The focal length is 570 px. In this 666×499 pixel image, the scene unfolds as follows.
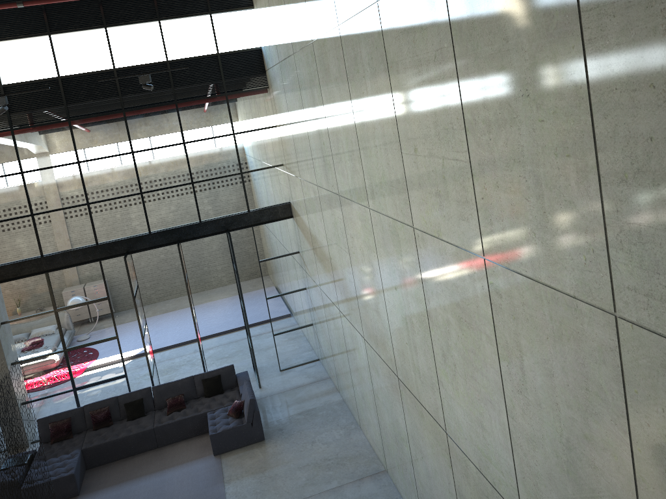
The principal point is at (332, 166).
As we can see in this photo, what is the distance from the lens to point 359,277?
329 inches

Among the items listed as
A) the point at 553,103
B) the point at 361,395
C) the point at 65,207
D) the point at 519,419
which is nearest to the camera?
the point at 553,103

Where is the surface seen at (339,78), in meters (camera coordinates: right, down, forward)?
(0.09, -1.12, 7.32)

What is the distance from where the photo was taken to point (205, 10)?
482 inches

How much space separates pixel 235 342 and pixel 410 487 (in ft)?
27.4

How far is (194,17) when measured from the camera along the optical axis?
12217 mm

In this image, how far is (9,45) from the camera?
1134 cm

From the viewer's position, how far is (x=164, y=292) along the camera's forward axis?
2016 cm

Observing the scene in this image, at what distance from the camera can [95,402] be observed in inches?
448

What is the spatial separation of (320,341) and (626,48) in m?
11.2

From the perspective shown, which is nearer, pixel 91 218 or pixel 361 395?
pixel 361 395

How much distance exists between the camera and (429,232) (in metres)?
5.46

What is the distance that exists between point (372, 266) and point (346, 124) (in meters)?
1.90

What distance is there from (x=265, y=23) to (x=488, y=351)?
28.0ft

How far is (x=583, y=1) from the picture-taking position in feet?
9.53

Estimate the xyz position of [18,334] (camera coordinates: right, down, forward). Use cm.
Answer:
(-647, 348, 1174)

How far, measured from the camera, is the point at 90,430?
11185 mm

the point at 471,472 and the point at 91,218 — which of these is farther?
the point at 91,218

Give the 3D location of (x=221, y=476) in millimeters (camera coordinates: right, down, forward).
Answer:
(-1901, 5294, 9724)

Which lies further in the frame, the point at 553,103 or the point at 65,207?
the point at 65,207

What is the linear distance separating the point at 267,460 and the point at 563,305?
809cm

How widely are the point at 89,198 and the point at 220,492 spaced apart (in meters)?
6.25

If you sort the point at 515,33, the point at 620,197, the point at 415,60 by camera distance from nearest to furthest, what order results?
the point at 620,197 < the point at 515,33 < the point at 415,60
